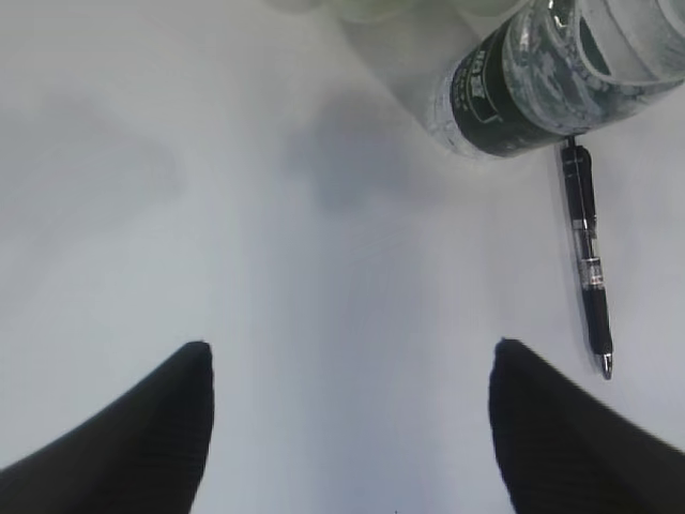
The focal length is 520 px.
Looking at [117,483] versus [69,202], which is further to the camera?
[69,202]

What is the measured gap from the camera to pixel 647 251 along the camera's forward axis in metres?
0.33

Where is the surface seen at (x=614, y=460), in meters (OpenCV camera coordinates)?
(0.038, 0.030, 0.073)

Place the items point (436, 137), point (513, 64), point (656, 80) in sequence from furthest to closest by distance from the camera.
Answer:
point (436, 137)
point (513, 64)
point (656, 80)

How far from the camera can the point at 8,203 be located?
0.25m

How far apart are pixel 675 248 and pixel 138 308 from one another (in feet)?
1.04

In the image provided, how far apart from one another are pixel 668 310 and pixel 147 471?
33.5cm

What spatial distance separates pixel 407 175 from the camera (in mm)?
295

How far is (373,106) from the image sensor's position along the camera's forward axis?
11.48 inches

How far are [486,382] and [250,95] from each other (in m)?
0.21

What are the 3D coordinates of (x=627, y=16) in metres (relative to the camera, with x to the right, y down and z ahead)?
(0.084, -0.066, 0.157)

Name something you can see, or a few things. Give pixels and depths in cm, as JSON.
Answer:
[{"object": "bottle", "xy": [535, 96], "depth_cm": 19.8}]

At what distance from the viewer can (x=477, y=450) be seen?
11.79 inches

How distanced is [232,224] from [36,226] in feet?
0.30

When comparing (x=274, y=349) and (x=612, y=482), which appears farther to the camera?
(x=274, y=349)

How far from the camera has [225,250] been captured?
27.4 cm

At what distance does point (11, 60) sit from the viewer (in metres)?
0.26

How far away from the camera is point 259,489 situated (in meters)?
0.27
